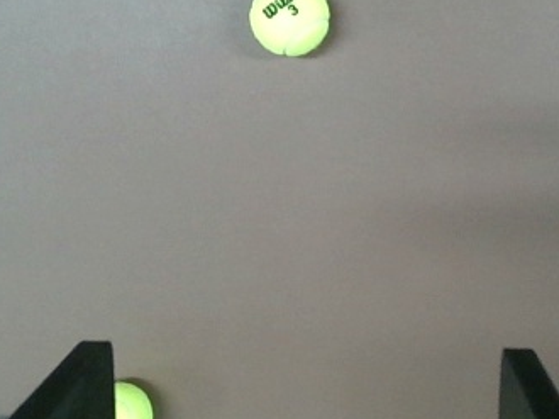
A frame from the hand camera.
Q: from the fingertips, is the yellow-green tennis ball at [288, 11] under 0.53m away
Return a boolean.
A: True
